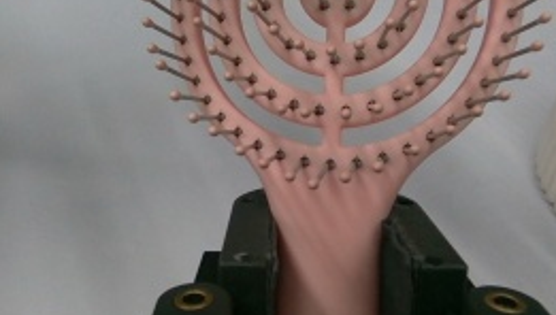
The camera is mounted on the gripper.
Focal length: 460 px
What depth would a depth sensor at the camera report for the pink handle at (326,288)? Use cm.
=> 8.2 cm
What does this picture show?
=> A pink hairbrush with an openwork head of curved rings and ball-tipped bristles is held between two black gripper jaws against a plain grey background.
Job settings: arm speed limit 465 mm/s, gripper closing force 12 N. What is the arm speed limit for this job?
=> The arm speed limit is 465 mm/s.
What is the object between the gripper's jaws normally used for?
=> Brushing or detangling hair.
